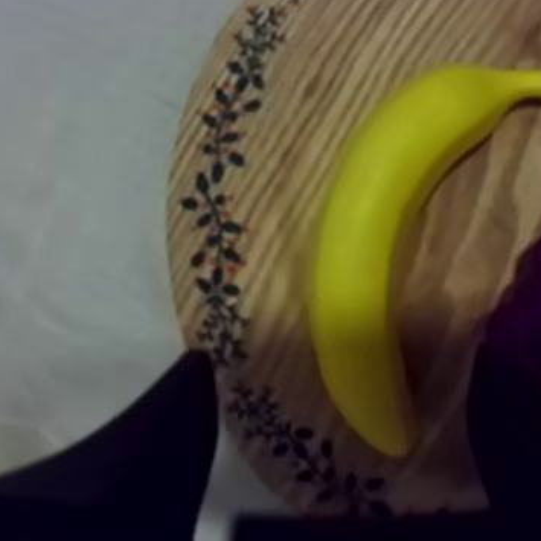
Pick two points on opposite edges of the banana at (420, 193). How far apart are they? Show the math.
Physical size ≈ 13.6 cm
Opposite edges: (332, 400), (476, 65)
Size in pixels = √((476 - 332)² + (400 - 65)²) = 365 px
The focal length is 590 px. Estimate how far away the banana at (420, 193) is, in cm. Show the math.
Depth = focal length · physical size / size in pixels = 590 · 13.6 / 365 = 22.0 cm
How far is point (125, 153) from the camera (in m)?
0.273
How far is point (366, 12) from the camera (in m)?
0.243
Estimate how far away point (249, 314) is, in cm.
24.0
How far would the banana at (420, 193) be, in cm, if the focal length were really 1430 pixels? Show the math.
Depth = focal length · physical size / size in pixels = 1430 · 13.6 / 365 = 53.3 cm
